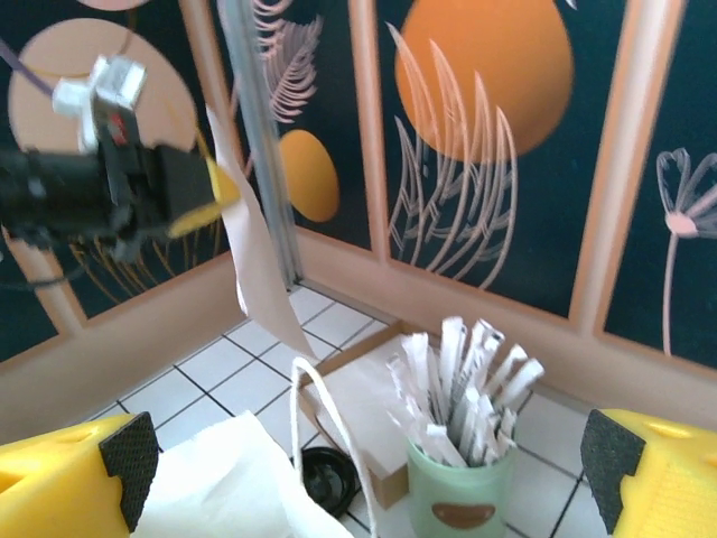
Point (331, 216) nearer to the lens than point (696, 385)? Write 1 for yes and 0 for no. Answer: 0
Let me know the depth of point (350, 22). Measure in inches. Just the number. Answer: 24.2
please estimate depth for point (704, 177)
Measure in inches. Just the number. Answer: 16.6
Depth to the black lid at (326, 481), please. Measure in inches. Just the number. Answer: 20.7
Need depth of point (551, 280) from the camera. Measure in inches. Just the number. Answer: 23.0
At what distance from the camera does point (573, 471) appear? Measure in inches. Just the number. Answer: 20.8
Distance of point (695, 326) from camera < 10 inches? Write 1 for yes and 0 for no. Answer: 0
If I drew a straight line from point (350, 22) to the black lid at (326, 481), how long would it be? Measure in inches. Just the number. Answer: 23.9
